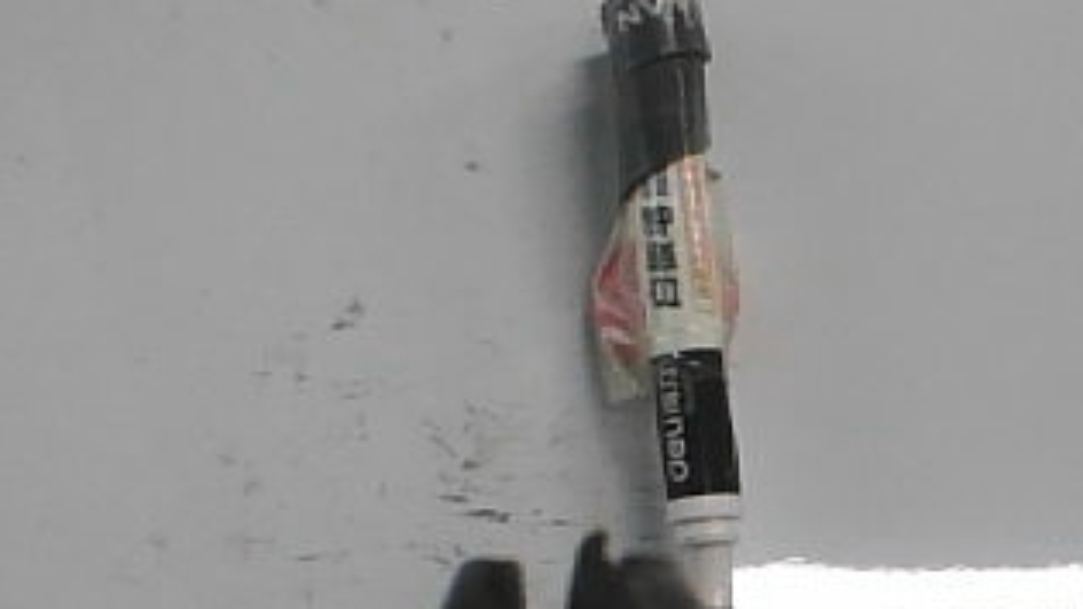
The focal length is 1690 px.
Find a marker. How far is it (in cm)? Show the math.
Location: (661, 294)
Opposite edges: (592, 294), (737, 291)
Span in pixels = sqrt((737 - 592)^2 + (294 - 291)^2) = 145 px
True span ≈ 2.9 cm
Depth = focal length * true span / span in pixels = 1690 * 2.9 / 145 = 33.8 cm
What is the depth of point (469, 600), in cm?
11.4
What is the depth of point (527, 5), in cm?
36.5
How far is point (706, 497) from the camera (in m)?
0.317
